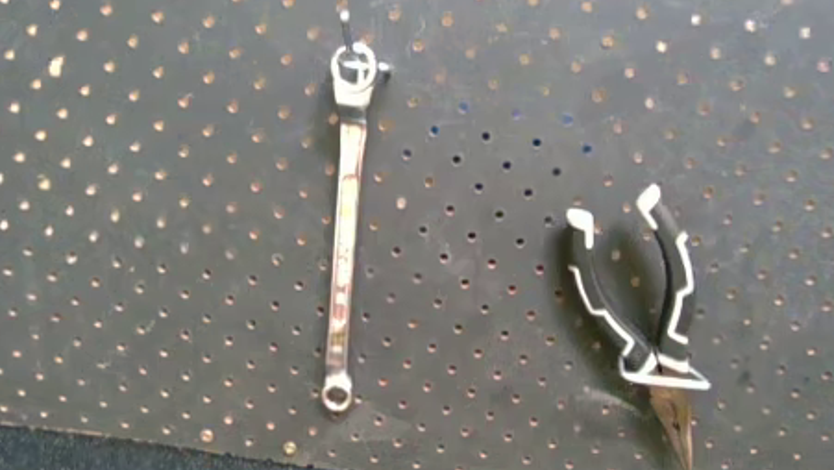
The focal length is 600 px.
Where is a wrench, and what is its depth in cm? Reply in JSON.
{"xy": [357, 69], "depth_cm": 29.2}
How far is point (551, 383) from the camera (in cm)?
34.3
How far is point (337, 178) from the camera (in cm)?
31.4
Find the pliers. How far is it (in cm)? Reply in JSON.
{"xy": [653, 359], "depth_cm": 31.3}
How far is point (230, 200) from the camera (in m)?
0.322
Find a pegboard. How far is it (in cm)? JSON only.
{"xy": [85, 123], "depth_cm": 31.5}
